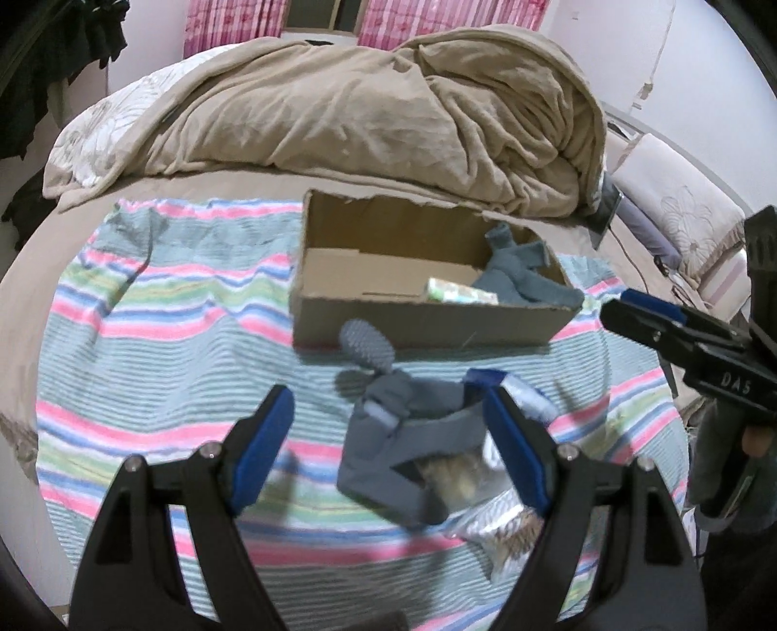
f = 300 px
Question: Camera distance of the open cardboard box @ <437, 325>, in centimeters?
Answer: 21.9 centimeters

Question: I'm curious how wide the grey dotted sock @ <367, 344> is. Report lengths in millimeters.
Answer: 25 millimeters

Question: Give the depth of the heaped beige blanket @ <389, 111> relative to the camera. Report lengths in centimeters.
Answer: 40.2 centimeters

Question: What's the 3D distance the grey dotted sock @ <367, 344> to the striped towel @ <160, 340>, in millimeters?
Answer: 183 millimeters

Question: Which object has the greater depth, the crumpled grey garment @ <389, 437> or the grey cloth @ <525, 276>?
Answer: The grey cloth

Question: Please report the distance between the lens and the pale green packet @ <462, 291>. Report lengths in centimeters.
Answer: 23.5 centimeters

